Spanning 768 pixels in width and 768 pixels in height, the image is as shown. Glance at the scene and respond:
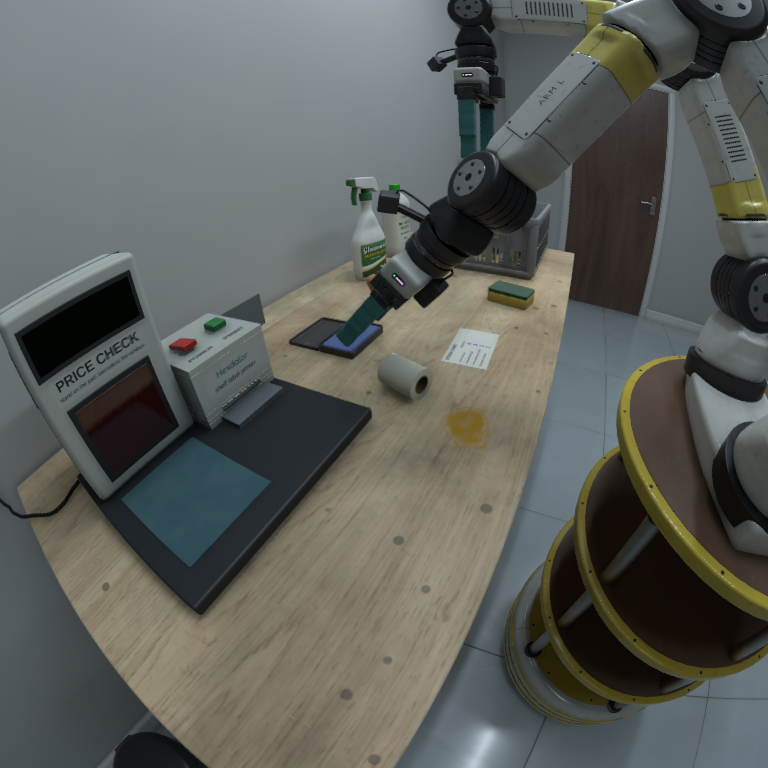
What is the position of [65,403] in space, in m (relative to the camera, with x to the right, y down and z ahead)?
(-0.332, 0.020, 0.284)

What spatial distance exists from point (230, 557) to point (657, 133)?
344.4cm

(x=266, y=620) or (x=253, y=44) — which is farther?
(x=253, y=44)

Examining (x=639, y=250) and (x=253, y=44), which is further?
(x=639, y=250)

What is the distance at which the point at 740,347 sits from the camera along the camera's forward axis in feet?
1.232

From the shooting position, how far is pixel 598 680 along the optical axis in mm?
478

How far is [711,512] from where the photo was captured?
304mm

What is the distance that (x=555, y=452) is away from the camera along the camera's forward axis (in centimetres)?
158.3

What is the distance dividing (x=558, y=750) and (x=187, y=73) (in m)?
1.848

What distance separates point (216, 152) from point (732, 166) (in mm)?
900

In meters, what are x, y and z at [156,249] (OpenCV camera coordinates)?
(-0.410, -0.242, 0.548)

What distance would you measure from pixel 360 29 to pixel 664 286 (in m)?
3.017

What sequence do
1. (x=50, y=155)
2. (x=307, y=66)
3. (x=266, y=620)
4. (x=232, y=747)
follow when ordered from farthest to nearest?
1. (x=307, y=66)
2. (x=50, y=155)
3. (x=266, y=620)
4. (x=232, y=747)

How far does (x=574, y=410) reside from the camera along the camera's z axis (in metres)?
1.813

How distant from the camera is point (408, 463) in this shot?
0.423 metres

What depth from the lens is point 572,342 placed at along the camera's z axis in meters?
2.399

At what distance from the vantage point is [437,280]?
437mm

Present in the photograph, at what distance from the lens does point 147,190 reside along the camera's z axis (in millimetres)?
490

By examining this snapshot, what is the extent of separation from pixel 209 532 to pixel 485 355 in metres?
0.489

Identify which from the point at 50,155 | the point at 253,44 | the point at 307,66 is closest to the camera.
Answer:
the point at 50,155

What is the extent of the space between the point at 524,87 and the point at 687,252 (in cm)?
189.9

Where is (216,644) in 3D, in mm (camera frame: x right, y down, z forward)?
(-148, 230, 246)

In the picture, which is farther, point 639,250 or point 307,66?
point 639,250
